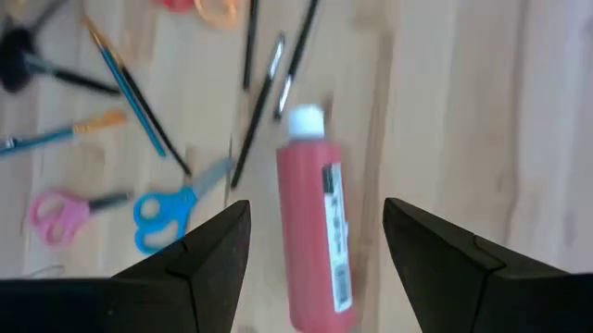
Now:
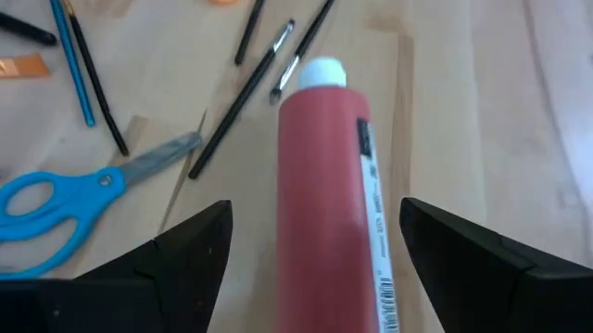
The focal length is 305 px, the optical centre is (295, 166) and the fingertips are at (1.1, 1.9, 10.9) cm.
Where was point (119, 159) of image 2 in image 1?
[187, 180]
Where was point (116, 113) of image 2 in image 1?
[175, 143]
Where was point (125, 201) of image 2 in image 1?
[198, 207]
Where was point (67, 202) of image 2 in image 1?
[169, 212]
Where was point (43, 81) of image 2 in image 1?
[123, 126]
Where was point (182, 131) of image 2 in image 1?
[219, 153]
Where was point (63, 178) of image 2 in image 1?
[162, 198]
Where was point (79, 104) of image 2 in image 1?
[150, 141]
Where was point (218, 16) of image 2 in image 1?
[221, 41]
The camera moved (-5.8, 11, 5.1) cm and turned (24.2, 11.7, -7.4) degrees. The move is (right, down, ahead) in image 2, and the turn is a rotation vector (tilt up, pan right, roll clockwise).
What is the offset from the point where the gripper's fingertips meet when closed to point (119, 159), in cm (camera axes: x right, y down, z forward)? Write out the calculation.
Same point in image 1: (187, 180)
Lens distortion: small
Without the rotation = (187, 180) rotated by (-24.2, -11.7, 7.4) degrees = (81, 307)
Shift in y = 307 - 159 = 148 px
Pixels from centre = 307 - 166 = 141 px
Depth = (focal length · move down - pixels from centre · move ahead) / shift = (305 · 11 - 141 · 5.1) / 148 = (3355 - 719.1) / 148 = 2635.9 / 148 = 17.8 cm
Right of the camera = (x - centre x) · depth / focal length = (119 - 295) · 17.8 / 305 = -10.3 cm
Down from the camera = (y - centre y) · depth / focal length = (159 - 166) · 17.8 / 305 = -0.4 cm
Offset = (right, down, depth) - fingertips = (-10.3, -0.4, 17.8) - (1.1, 1.9, 10.9) = (-11.4, -2.3, 6.9) cm
Would the fingertips close on that exact spot? no
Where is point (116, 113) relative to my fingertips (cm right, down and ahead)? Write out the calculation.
Same point in image 1: (175, 143)
Lens distortion: small
Without the rotation = (175, 143) rotated by (-24.2, -11.7, 7.4) degrees = (82, 258)
Shift in y = 258 - 113 = 145 px
Pixels from centre = 258 - 166 = 92 px
Depth = (focal length · move down - pixels from centre · move ahead) / shift = (305 · 11 - 92 · 5.1) / 145 = (3355 - 469.2) / 145 = 2885.8 / 145 = 19.9 cm
Right of the camera = (x - centre x) · depth / focal length = (116 - 295) · 19.9 / 305 = -11.7 cm
Down from the camera = (y - centre y) · depth / focal length = (113 - 166) · 19.9 / 305 = -3.5 cm
Offset = (right, down, depth) - fingertips = (-11.7, -3.5, 19.9) - (1.1, 1.9, 10.9) = (-12.8, -5.4, 9.0) cm
Would the fingertips close on that exact spot? no
